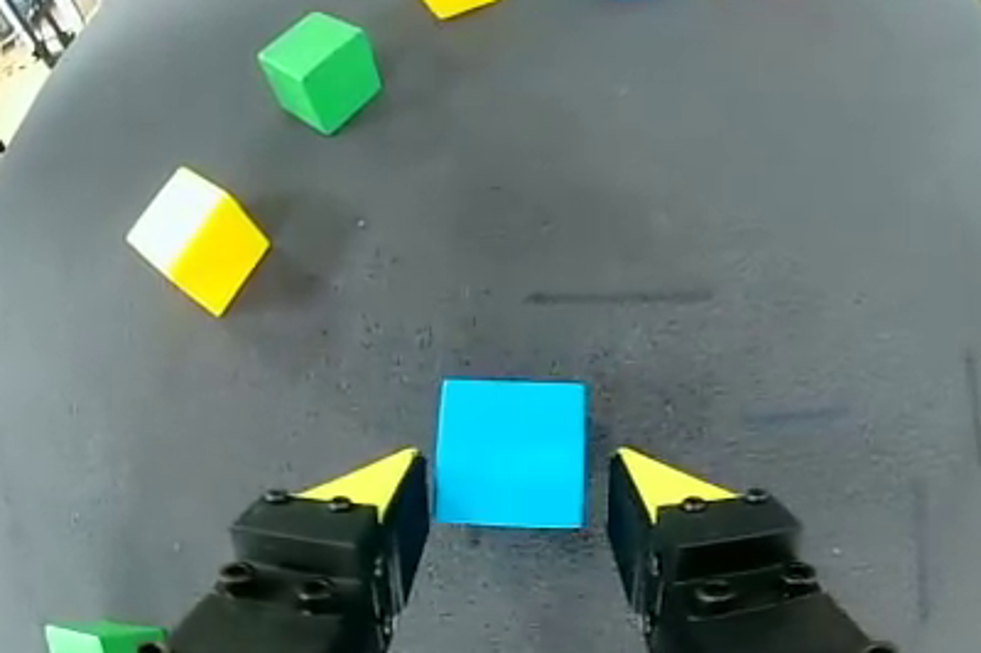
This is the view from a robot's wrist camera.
Left or right: which way does the free blue cube at (511, 435) travel to reach the green cube at (320, 67) in this shot?

Left.

Relative to the yellow cube at (194, 236), tell me if the free blue cube at (511, 435) is right or left in the image.

Right.

The green cube at (320, 67) is the target. Does the free blue cube at (511, 435) need to go farther from the camera or closer to it to reach it? Answer with one word.

Farther.

is the free blue cube at (511, 435) less than 1.3 cm across
Answer yes or no.

No.

Direction in the image for moving the green cube at (320, 67) to the free blue cube at (511, 435)? Answer up or down.

Down.

Down or up in the picture: which way must the yellow cube at (194, 236) go to end up at the green cube at (320, 67)?

Up.

